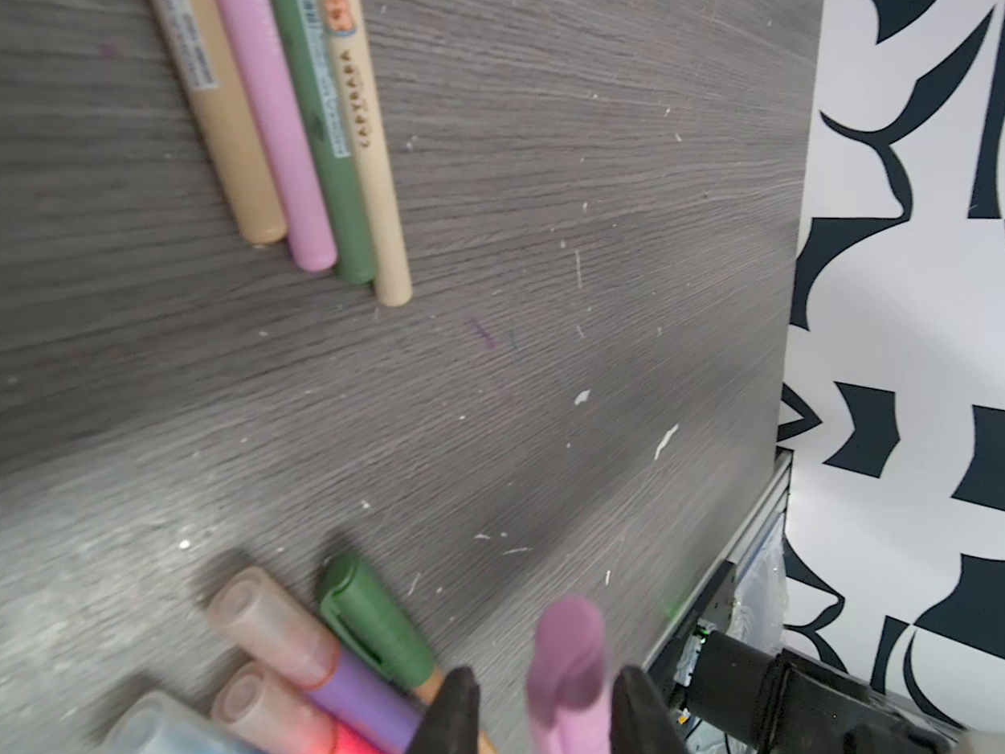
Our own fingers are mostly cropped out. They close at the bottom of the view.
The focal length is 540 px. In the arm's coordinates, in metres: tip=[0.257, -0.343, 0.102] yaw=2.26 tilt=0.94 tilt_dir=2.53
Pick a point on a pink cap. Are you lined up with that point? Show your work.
Pink cap: pixel (567, 674)
Spot straight below the gripper: (537, 705)
Offset right in the picture ≈ 0.004 m
Offset up in the picture ≈ 0.005 m
Picture right, in the arm's axes = (cos(yaw), sin(yaw)) = (cos(2.26), sin(2.26)) = (-0.636, 0.772)
Picture up, in the arm's axes = (-sin(yaw), cos(yaw)) = (-0.772, -0.636)
Move = offset right × picture right + offset up × picture up = 0.004 × (-0.636, 0.772) + 0.005 × (-0.772, -0.636) = (-0.006, 0.000) m
Goal = tip + move = (0.257, -0.343) + (-0.006, 0.000) = (0.251, -0.343) m
Distance to move = √((-0.006)² + 0.000²) = 0.006 m
Lined up (within 0.02 m)? 0.006 < 0.02, so yes
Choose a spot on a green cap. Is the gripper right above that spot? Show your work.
Green cap: pixel (358, 608)
Spot straight below the gripper: (537, 705)
Offset right in the picture ≈ 0.017 m (measured parallel to the ground, though from here the point appears left of the landing spot)
Offset up in the picture ≈ -0.023 m (measured parallel to the ground, though from here the point appears above the landing spot)
Picture right, in the arm's axes = (cos(yaw), sin(yaw)) = (cos(2.26), sin(2.26)) = (-0.636, 0.772)
Picture up, in the arm's axes = (-sin(yaw), cos(yaw)) = (-0.772, -0.636)
Move = offset right × picture right + offset up × picture up = 0.017 × (-0.636, 0.772) + (-0.023) × (-0.772, -0.636) = (0.007, 0.028) m
Goal = tip + move = (0.257, -0.343) + (0.007, 0.028) = (0.264, -0.315) m
Distance to move = √(0.007² + 0.028²) = 0.029 m
Lined up (within 0.02 m)? 0.029 ≥ 0.02, so no
